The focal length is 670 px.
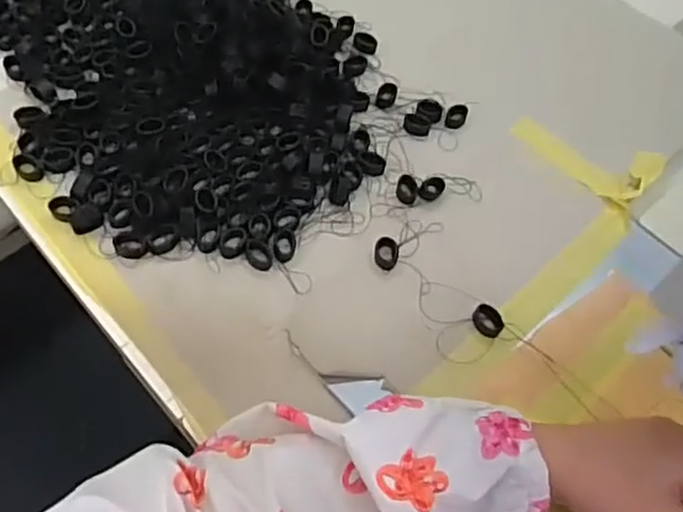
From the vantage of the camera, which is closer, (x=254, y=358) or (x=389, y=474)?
(x=389, y=474)

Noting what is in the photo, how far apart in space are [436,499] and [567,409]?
0.453ft

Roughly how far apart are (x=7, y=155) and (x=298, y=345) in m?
0.242

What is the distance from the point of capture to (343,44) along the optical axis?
54.6cm

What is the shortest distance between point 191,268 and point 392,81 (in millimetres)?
220

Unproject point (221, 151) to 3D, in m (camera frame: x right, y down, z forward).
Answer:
(-0.084, -0.073, 0.469)

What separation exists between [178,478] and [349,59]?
357mm

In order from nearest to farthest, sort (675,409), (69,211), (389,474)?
(389,474) < (675,409) < (69,211)

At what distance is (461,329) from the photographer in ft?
1.377

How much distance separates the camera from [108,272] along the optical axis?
41.8 cm

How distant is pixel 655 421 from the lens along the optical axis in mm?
339

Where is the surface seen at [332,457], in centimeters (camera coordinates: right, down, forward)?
(-0.4, 9.4, 31.4)

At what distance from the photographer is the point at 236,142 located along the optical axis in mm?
474

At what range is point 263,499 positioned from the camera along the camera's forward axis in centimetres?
29.1

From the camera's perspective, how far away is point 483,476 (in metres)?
0.303

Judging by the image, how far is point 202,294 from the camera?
421mm

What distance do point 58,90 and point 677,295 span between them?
423 millimetres

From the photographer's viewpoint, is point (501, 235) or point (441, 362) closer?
point (441, 362)

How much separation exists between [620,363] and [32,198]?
1.272 ft

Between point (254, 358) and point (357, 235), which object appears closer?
point (254, 358)

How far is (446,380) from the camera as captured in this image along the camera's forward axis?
399 mm

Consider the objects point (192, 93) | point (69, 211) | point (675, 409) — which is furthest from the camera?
point (192, 93)

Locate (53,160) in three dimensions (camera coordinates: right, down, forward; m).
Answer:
(-0.195, -0.065, 0.453)
